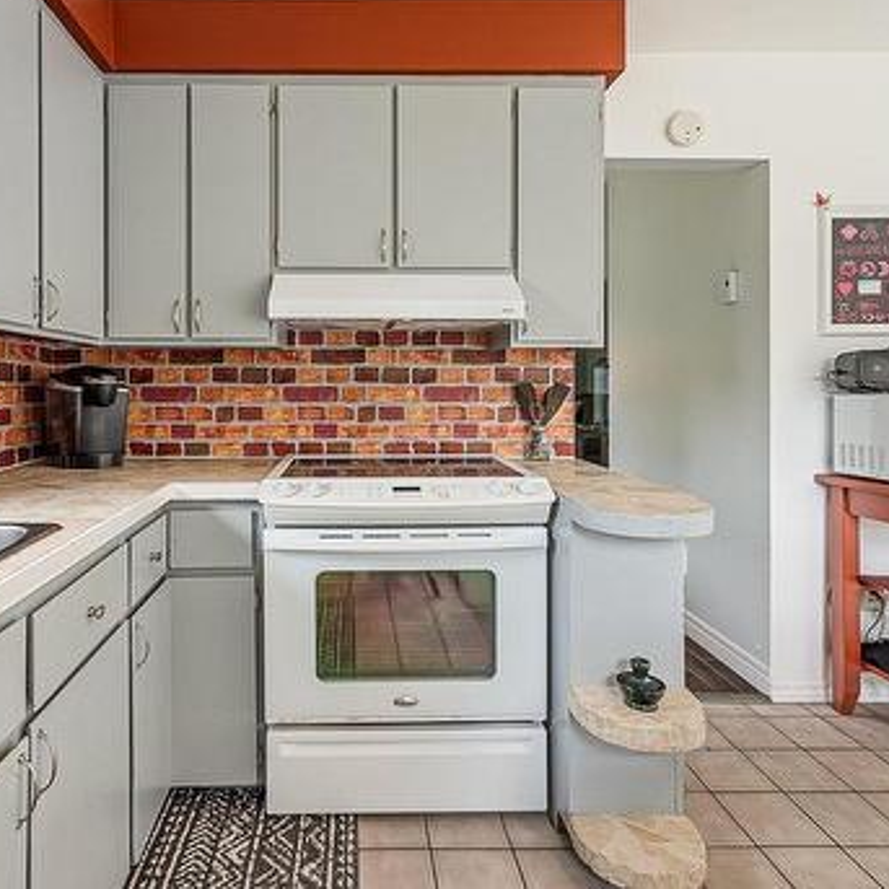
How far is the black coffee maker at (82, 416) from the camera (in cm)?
237.1
